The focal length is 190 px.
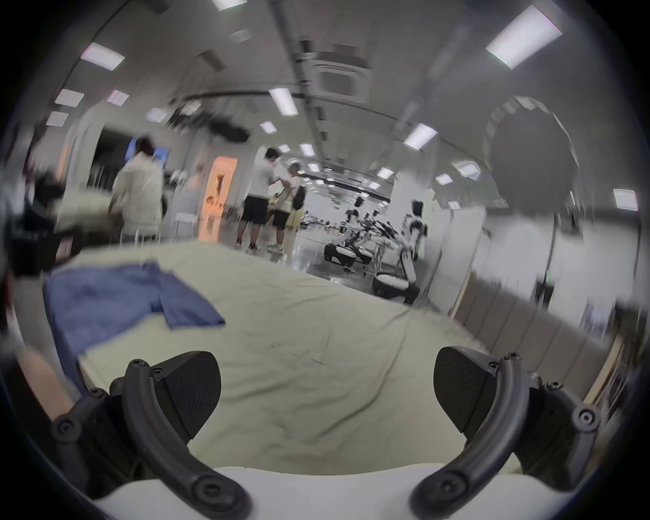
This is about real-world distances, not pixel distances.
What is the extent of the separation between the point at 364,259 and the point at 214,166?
275.63 inches

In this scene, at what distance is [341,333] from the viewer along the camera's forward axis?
651mm

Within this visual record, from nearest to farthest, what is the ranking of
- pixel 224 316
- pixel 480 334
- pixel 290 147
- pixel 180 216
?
pixel 224 316
pixel 480 334
pixel 180 216
pixel 290 147

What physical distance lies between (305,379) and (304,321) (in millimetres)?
280

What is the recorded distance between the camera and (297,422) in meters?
0.26

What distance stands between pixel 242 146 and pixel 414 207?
7.09 meters

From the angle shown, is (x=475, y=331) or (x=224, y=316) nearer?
(x=224, y=316)

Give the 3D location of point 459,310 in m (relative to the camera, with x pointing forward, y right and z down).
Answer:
(1.140, 0.968, 0.363)

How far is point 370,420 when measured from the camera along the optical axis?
30.5 centimetres

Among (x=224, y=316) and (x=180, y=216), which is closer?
(x=224, y=316)

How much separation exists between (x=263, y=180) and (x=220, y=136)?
5.51m

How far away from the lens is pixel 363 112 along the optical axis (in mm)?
5593

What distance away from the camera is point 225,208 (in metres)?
6.92

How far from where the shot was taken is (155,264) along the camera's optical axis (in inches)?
21.89

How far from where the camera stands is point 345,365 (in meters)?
0.48

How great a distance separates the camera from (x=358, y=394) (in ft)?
1.24

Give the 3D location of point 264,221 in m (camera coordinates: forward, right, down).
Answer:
(2.979, -0.982, -0.624)

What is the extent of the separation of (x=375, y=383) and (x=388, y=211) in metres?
6.39

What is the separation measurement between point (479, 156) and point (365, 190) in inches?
207.51

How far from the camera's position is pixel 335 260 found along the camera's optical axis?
168.95 inches

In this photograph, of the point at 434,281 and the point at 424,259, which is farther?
the point at 424,259

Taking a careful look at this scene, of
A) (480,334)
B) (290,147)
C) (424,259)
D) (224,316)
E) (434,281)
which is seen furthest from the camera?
(290,147)

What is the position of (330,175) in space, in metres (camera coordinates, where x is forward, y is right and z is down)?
(8.443, 0.276, -3.929)
